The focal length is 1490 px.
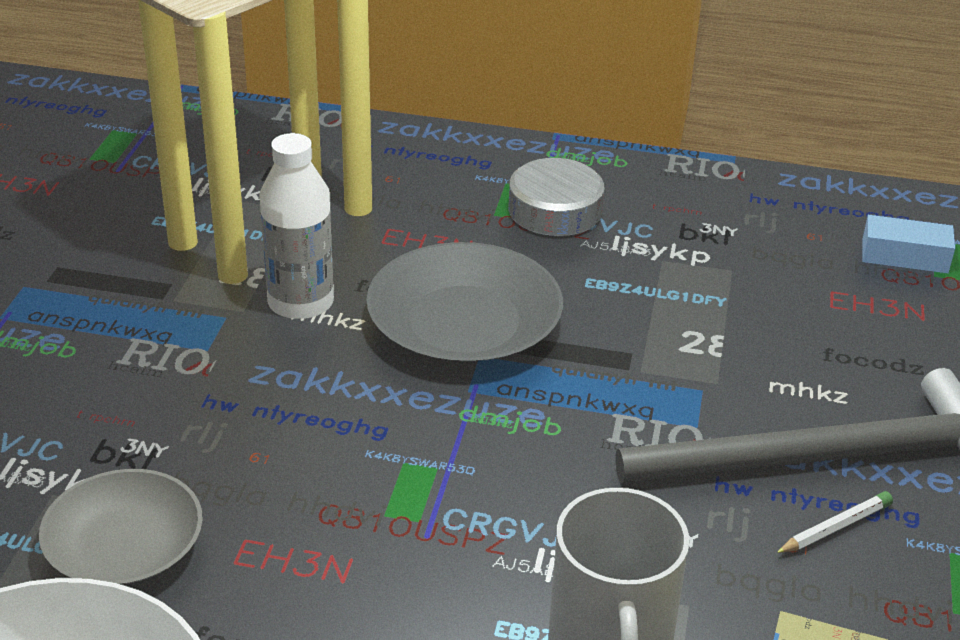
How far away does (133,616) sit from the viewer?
894 millimetres

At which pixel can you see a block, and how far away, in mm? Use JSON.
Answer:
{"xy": [908, 243], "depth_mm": 1287}

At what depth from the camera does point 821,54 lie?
3.124m

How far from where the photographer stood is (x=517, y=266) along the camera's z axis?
125.6 cm

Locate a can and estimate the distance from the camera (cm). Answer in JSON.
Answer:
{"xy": [556, 197], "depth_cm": 131.2}

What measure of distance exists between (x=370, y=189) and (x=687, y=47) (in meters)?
1.343

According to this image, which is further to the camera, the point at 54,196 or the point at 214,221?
the point at 54,196

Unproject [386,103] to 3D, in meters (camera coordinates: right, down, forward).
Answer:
(-0.172, -0.398, 2.742)

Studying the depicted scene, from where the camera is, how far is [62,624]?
90.3cm

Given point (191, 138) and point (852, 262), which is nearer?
point (852, 262)

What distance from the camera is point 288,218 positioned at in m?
1.162

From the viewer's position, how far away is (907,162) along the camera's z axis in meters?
2.790

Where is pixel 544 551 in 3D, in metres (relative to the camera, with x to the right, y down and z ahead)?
(0.044, 0.159, 1.024)

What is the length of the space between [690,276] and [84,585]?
0.606 m

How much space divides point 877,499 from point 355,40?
1.826ft

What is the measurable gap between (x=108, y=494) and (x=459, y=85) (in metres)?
1.746

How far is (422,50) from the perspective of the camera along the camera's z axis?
2660mm

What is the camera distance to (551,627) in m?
0.939

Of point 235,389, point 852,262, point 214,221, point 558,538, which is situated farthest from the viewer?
point 852,262
